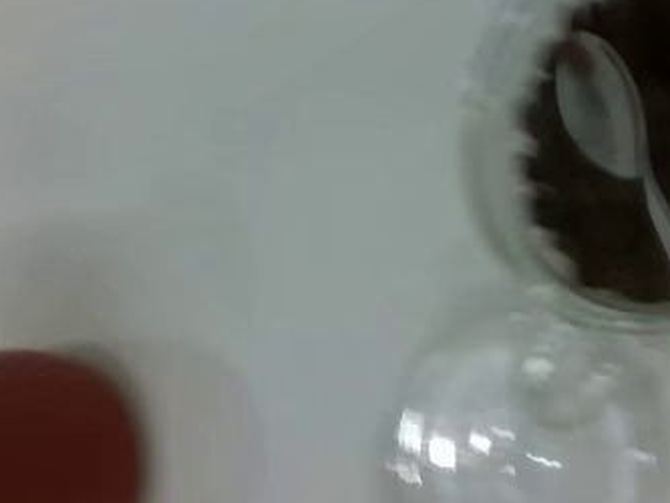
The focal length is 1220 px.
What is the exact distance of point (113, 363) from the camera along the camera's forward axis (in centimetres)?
45.1

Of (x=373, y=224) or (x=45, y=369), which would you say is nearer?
(x=373, y=224)

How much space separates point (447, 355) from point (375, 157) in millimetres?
67

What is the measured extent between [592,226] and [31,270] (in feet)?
0.926

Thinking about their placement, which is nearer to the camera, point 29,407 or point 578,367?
point 578,367

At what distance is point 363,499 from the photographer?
38.0cm

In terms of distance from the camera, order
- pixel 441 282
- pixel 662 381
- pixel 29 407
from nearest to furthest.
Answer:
pixel 662 381, pixel 441 282, pixel 29 407

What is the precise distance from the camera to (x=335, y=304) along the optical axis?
391mm

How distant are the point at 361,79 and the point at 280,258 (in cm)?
6.5

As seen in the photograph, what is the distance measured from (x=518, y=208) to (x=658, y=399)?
8.2cm

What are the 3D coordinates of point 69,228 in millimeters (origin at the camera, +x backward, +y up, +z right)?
(-471, 9, -101)

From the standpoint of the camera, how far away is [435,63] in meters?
0.373

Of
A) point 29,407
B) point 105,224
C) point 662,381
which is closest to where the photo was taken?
point 662,381

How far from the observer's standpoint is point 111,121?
461 mm

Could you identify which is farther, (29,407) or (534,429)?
(29,407)

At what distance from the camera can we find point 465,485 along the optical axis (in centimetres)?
35.6

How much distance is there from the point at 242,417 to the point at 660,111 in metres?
0.203

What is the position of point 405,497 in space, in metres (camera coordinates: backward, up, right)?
(-0.369, -0.074, 0.021)

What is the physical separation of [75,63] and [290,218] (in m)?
0.129

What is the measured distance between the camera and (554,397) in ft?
1.118

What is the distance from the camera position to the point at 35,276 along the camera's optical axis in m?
0.482

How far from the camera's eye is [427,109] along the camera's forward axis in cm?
37.4

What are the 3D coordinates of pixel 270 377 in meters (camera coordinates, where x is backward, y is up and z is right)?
(-0.405, -0.042, -0.021)
